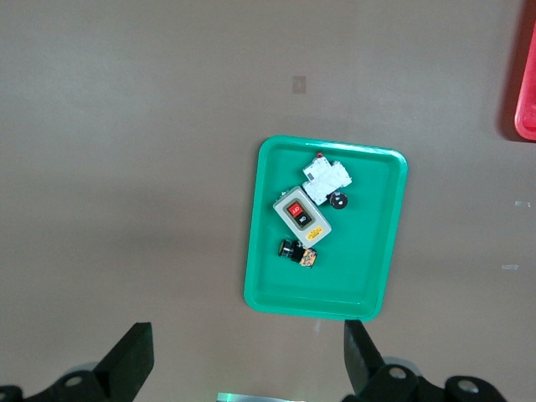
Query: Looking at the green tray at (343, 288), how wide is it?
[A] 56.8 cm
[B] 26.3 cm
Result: B
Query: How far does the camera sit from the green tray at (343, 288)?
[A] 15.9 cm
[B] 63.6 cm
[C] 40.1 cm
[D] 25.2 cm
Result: B
